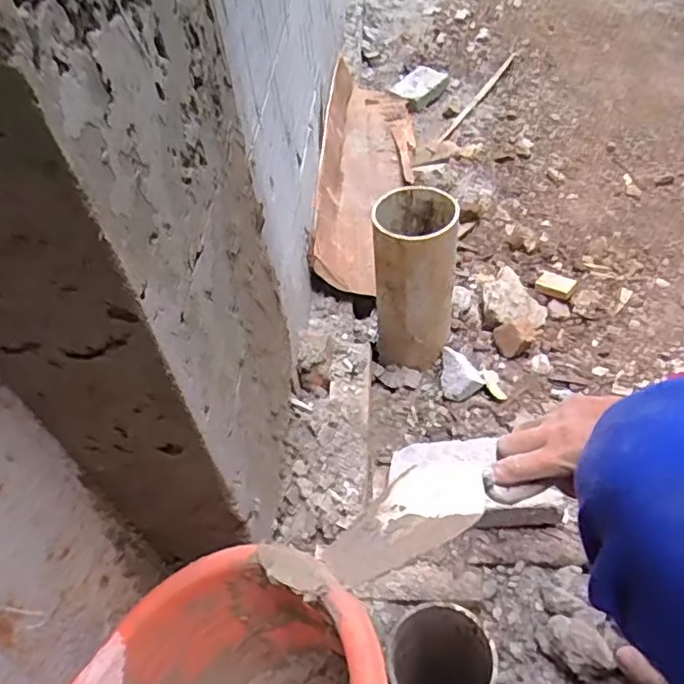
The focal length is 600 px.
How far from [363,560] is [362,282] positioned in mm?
688

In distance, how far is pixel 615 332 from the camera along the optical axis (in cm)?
97.1

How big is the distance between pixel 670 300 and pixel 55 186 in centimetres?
101.2

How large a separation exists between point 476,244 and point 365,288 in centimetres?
24.7

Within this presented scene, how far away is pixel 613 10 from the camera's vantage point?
1733mm

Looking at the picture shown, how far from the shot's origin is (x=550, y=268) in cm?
106.8

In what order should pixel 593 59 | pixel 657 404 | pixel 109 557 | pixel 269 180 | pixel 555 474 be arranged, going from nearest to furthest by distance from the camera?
pixel 657 404 → pixel 555 474 → pixel 109 557 → pixel 269 180 → pixel 593 59

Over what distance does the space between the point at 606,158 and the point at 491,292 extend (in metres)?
0.565

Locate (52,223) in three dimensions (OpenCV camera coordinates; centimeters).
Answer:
(-14.1, -5.8, 29.1)

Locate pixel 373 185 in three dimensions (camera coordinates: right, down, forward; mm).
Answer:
(64, -321, 1225)

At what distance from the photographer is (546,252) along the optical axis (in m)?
1.097

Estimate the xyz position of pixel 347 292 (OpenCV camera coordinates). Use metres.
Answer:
(0.010, -0.086, 1.036)

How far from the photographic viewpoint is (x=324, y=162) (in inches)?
46.13

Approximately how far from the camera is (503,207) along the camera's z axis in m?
1.198

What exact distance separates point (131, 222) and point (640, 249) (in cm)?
101.3

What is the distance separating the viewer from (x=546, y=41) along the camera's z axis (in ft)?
5.383

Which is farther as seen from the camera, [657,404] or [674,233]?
[674,233]

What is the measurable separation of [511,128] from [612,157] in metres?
0.234

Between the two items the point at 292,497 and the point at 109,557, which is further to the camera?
the point at 292,497

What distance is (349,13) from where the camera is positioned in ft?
5.855

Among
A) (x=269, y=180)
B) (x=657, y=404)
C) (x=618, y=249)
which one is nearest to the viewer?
(x=657, y=404)

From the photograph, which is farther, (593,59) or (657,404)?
(593,59)

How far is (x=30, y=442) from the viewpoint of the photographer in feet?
1.404
